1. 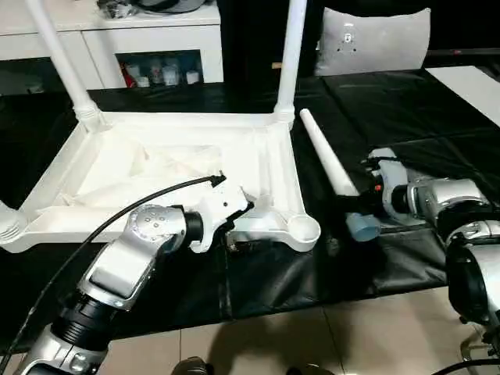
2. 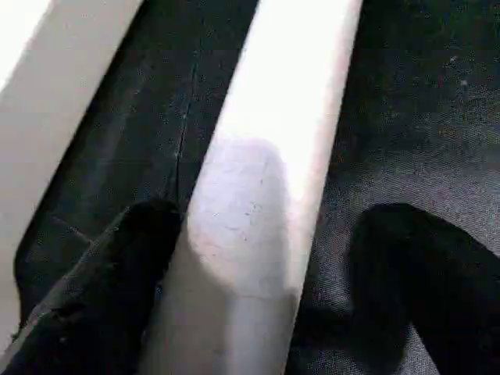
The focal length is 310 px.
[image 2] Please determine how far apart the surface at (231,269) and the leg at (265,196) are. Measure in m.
0.021 m.
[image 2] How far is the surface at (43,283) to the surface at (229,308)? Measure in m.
0.120 m.
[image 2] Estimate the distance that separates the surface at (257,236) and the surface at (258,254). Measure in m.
0.005 m.
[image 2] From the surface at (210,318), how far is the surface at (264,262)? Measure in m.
0.019 m.
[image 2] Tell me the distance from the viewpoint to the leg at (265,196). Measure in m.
0.078 m.
